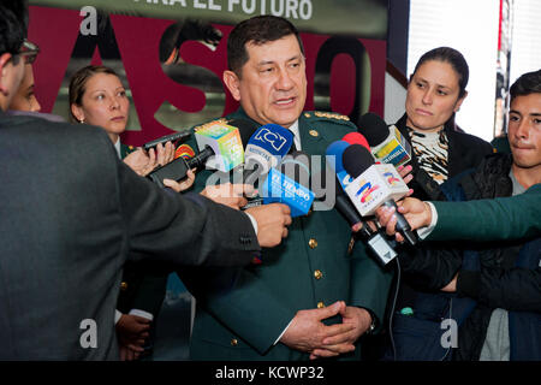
lens-to-microphone windscreen seen at (272, 140) distance - 157 centimeters
the spot at (441, 60) depth value - 240 centimeters
distance from camera to the woman in black jacket - 236 centimeters
d(the microphone seen at (350, 208), the woman in black jacket seen at (433, 143)) - 88 centimeters
camera range to the black microphone seen at (375, 187) - 148 centimeters
d(the black microphone seen at (375, 187), the black blazer seen at (457, 159)) - 92 centimeters
